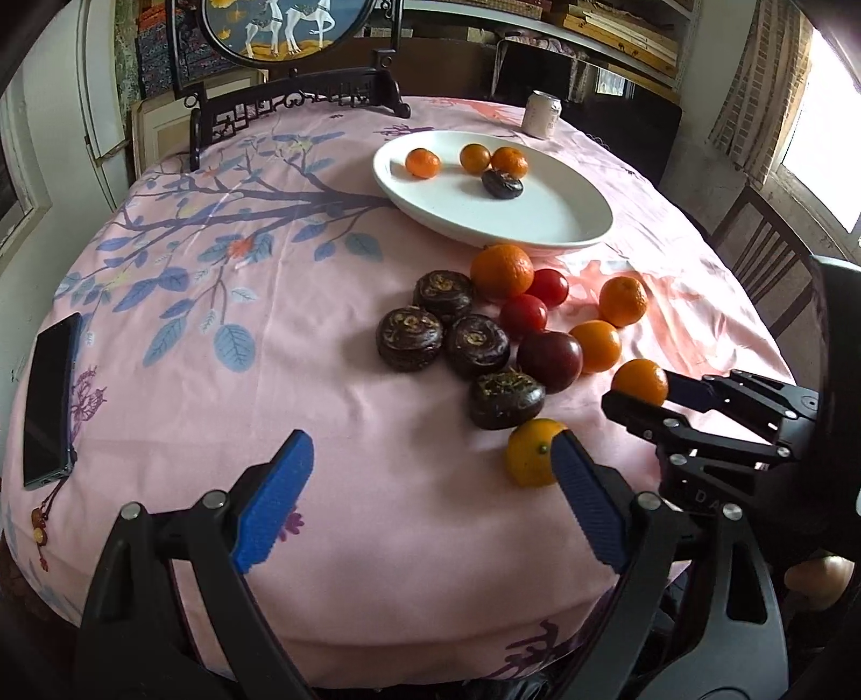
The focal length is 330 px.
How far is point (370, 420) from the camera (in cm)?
17.2
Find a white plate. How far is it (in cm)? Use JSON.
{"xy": [560, 212], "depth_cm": 32.2}
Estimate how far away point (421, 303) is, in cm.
21.0
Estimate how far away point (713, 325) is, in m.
0.252
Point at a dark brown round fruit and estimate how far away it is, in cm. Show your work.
Position in the image: (408, 334)
Edge pixels: (376, 338), (442, 338)
Size in pixels = 442 - 376 = 66 px
Real size ≈ 3.8 cm
Depth = focal length * real size / size in pixels = 330 * 3.8 / 66 = 19.0 cm
